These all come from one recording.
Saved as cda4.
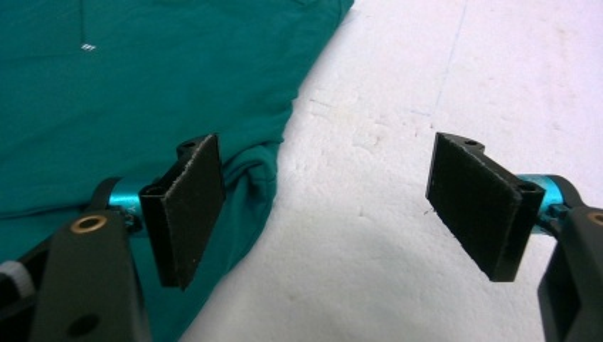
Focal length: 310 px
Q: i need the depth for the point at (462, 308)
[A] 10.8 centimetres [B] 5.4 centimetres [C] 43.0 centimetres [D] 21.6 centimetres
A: [A] 10.8 centimetres
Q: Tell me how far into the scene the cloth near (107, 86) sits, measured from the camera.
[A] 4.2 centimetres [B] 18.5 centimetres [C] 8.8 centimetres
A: [B] 18.5 centimetres
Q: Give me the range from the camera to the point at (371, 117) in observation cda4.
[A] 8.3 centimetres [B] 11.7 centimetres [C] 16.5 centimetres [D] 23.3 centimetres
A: [C] 16.5 centimetres
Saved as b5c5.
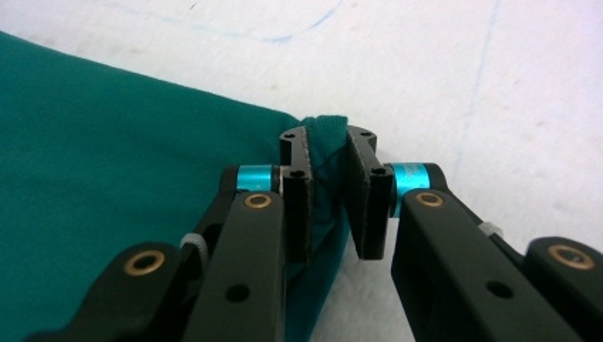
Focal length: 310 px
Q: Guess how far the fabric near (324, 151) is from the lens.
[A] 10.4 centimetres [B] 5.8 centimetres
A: [A] 10.4 centimetres
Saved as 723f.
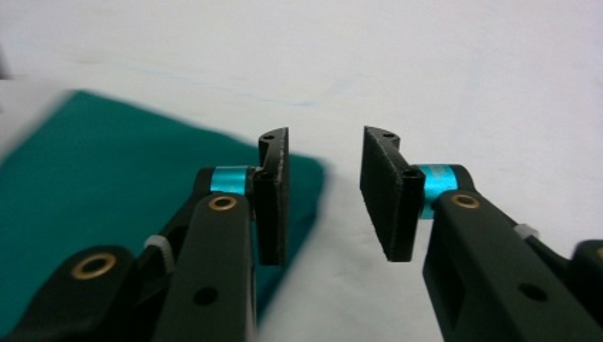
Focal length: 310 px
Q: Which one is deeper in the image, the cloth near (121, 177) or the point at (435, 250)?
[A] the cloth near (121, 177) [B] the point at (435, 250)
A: [A] the cloth near (121, 177)
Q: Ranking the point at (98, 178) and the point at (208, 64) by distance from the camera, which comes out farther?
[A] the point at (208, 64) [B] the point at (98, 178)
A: [A] the point at (208, 64)
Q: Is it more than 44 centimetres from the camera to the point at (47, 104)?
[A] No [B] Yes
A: [A] No
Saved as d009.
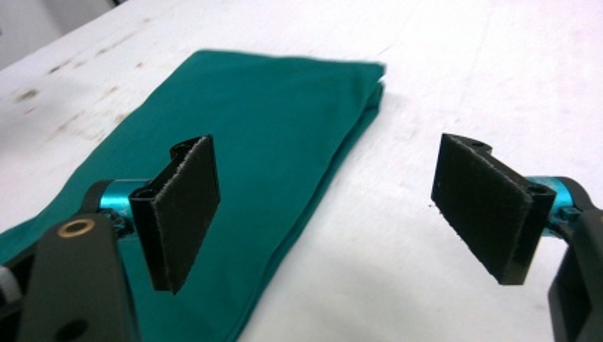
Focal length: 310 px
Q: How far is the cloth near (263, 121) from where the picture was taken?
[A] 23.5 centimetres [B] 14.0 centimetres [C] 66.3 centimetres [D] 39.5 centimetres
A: [A] 23.5 centimetres
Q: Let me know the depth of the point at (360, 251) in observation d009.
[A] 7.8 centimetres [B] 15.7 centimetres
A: [B] 15.7 centimetres
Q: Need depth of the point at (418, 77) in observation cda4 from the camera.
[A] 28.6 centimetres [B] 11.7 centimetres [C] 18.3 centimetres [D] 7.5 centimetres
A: [C] 18.3 centimetres
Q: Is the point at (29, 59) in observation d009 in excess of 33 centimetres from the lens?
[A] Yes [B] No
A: [A] Yes
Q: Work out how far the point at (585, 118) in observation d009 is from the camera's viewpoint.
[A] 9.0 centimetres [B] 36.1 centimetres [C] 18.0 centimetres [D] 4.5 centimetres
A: [C] 18.0 centimetres
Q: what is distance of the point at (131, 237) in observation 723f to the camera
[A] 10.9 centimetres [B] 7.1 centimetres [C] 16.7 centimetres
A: [C] 16.7 centimetres
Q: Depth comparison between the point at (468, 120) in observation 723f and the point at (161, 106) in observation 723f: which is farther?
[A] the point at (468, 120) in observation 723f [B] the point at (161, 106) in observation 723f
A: [B] the point at (161, 106) in observation 723f
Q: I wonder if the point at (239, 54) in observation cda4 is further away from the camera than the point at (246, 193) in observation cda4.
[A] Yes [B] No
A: [A] Yes
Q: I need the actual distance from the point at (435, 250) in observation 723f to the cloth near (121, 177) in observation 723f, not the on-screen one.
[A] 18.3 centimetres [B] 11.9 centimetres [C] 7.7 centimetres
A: [A] 18.3 centimetres
